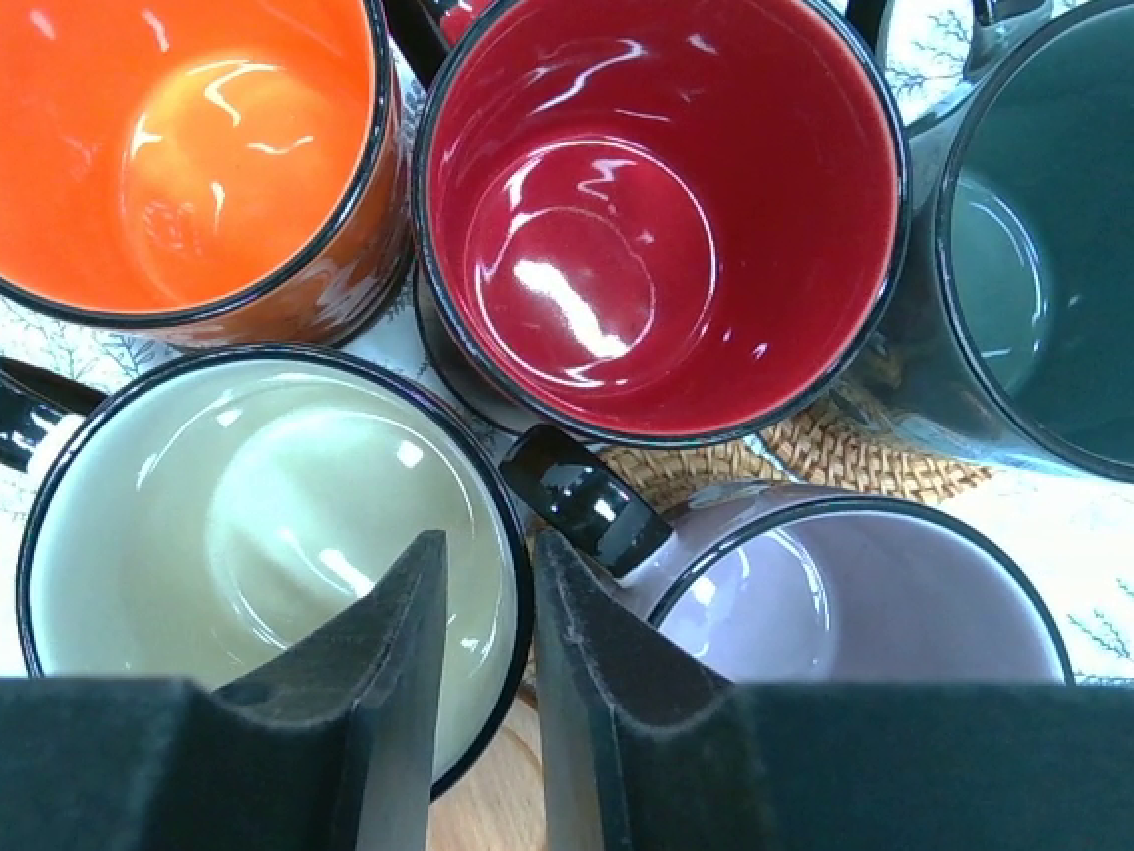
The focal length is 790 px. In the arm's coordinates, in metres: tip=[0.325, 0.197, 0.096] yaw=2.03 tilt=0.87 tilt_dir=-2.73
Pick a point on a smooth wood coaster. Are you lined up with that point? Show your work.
Smooth wood coaster: pixel (489, 846)
Spot straight below the gripper: (489, 547)
Offset right in the picture ≈ 0.004 m
Offset up in the picture ≈ -0.097 m
Picture right, in the arm's axes = (cos(yaw), sin(yaw)) = (cos(2.03), sin(2.03)) = (-0.443, 0.896)
Picture up, in the arm's axes = (-sin(yaw), cos(yaw)) = (-0.896, -0.443)
Move = offset right * picture right + offset up * picture up = 0.004 * (-0.443, 0.896) + (-0.097) * (-0.896, -0.443) = (0.085, 0.047) m
Target = tip + move = (0.325, 0.197) + (0.085, 0.047) = (0.410, 0.244) m
Length of the move = sqrt(0.085^2 + 0.047^2) = 0.097 m
Lined up (within 0.02 m)? 0.097 >= 0.02, so no
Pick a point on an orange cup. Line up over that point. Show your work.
Orange cup: pixel (148, 148)
Spot straight below the gripper: (489, 547)
Offset right in the picture ≈ -0.086 m
Offset up in the picture ≈ 0.096 m
Picture right, in the arm's axes = (cos(yaw), sin(yaw)) = (cos(2.03), sin(2.03)) = (-0.443, 0.896)
Picture up, in the arm's axes = (-sin(yaw), cos(yaw)) = (-0.896, -0.443)
Move = offset right * picture right + offset up * picture up = -0.086 * (-0.443, 0.896) + 0.096 * (-0.896, -0.443) = (-0.048, -0.120) m
Target = tip + move = (0.325, 0.197) + (-0.048, -0.120) = (0.277, 0.077) m
Length of the move = sqrt((-0.048)^2 + (-0.120)^2) = 0.129 m
Lined up already (within 0.02 m)? 0.129 >= 0.02, so no
